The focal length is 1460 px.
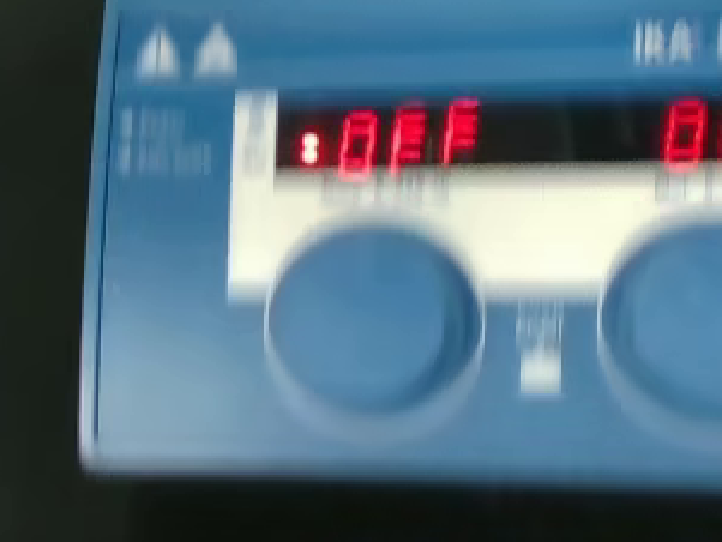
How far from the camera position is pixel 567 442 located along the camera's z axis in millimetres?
267

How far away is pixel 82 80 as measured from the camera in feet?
1.17

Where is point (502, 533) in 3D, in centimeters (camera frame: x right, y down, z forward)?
(2.8, 5.1, 29.0)

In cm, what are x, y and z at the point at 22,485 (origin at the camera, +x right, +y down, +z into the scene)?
(-7.1, 4.5, 30.8)

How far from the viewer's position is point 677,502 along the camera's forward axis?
0.29m

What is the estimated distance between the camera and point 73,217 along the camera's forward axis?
33.8 cm

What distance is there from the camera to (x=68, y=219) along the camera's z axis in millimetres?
338

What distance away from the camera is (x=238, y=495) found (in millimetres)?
301

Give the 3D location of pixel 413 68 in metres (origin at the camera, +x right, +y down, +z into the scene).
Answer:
(0.011, -0.041, 0.296)

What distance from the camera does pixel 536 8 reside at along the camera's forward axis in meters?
0.30

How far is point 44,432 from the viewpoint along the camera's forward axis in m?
0.31

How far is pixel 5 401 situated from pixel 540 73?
13.4 centimetres

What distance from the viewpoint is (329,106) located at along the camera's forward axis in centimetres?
29.6

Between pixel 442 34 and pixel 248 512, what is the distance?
10.5cm
